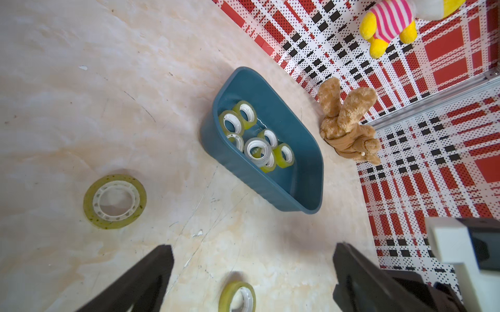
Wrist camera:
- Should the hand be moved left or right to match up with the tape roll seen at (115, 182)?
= left
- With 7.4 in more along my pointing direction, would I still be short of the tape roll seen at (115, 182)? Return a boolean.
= False
